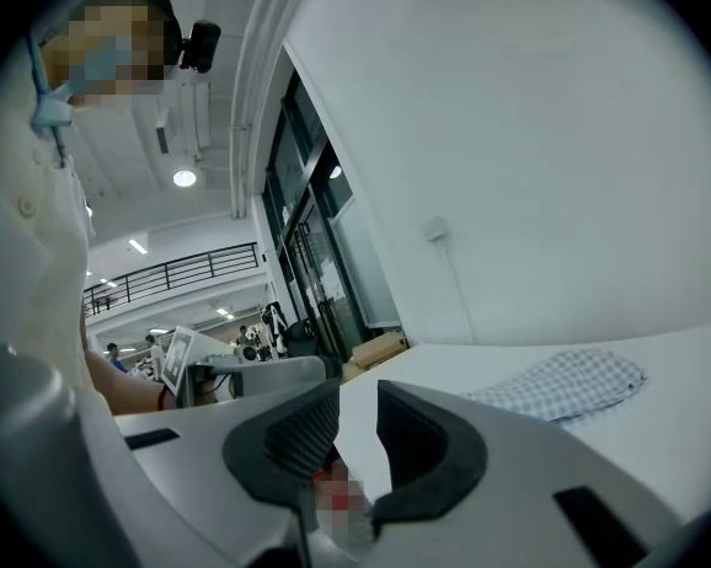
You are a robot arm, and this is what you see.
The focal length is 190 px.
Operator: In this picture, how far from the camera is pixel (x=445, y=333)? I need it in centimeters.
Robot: The camera sees pixel (x=445, y=333) at a depth of 81 centimeters.
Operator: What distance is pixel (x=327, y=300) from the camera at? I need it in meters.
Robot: Along the camera's viewing axis, pixel (x=327, y=300) is 2.61 meters out.
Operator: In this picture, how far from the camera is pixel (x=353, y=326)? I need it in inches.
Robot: Along the camera's viewing axis, pixel (x=353, y=326) is 84 inches out.
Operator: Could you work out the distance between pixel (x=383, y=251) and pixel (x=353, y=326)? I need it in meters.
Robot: The distance separating pixel (x=383, y=251) and pixel (x=353, y=326) is roughly 1.31 meters.
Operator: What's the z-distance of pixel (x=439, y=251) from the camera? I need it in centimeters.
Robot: Pixel (x=439, y=251) has a depth from the camera of 75 centimeters.
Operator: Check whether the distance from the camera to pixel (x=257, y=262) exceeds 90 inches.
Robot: yes
